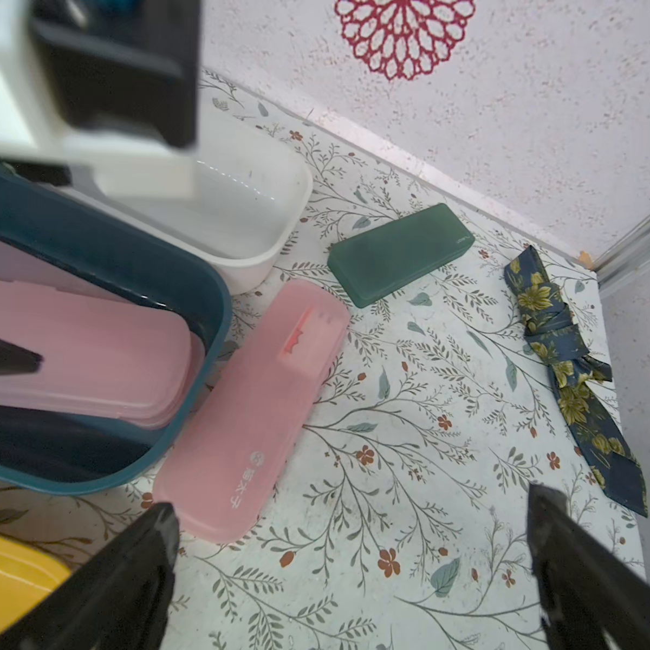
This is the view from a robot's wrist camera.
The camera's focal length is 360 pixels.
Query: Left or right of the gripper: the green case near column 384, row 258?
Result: Aligning the TCP with the green case near column 384, row 258 requires a shift to the right.
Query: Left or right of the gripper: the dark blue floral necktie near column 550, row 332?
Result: Aligning the TCP with the dark blue floral necktie near column 550, row 332 requires a shift to the right.
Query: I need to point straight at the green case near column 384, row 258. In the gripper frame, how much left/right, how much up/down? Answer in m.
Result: The sideways and vertical offset from the gripper's axis to the green case near column 384, row 258 is 0.032 meters to the right and 0.040 meters down.
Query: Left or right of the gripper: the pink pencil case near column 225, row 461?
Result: Aligning the TCP with the pink pencil case near column 225, row 461 requires a shift to the left.
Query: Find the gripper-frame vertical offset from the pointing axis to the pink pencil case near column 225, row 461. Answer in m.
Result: The up/down offset of the pink pencil case near column 225, row 461 from the tool axis, in the gripper's own frame, is 0.117 meters down.
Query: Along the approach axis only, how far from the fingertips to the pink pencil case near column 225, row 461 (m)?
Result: The fingertips would draw level with the pink pencil case near column 225, row 461 after a forward move of 0.130 meters.
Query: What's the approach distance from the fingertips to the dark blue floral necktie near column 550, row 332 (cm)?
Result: The forward distance from the fingertips along the tool axis to the dark blue floral necktie near column 550, row 332 is 30.7 centimeters.
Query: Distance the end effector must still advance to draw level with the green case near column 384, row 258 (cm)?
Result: Ignoring sideways offset, the green case near column 384, row 258 is ahead of the fingertips along the gripper's axis by 33.5 centimeters.
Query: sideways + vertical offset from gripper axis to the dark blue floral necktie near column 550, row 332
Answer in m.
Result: The sideways and vertical offset from the gripper's axis to the dark blue floral necktie near column 550, row 332 is 0.225 meters to the right and 0.113 meters down.
